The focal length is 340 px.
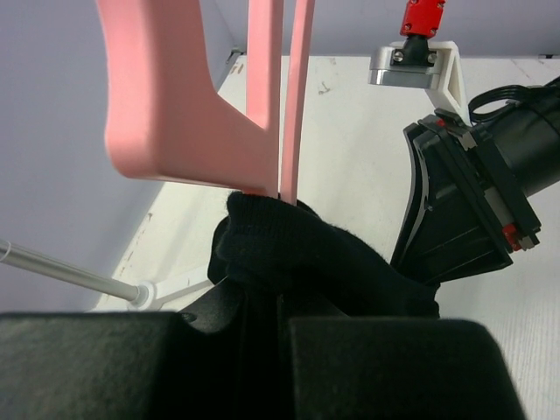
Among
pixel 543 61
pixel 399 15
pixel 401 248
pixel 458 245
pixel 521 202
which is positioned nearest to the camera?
pixel 521 202

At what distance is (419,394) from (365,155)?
581 mm

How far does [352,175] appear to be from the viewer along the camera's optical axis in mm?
577

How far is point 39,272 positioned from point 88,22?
1.328 ft

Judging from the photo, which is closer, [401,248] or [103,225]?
[401,248]

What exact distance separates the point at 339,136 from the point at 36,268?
496mm

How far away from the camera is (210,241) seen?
1.984 feet

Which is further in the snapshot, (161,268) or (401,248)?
(161,268)

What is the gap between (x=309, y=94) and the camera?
2.282 ft

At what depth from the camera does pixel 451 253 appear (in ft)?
0.758

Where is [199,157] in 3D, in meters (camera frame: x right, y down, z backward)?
(-0.015, -0.010, -0.060)

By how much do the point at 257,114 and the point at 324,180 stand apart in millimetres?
501

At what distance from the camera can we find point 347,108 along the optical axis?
2.121ft

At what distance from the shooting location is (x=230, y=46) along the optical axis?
33.73 inches

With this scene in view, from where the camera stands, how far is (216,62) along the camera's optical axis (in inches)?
32.46

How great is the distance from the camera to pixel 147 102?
0.153 ft

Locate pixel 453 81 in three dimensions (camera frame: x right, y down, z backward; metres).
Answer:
(0.102, -0.079, -0.205)
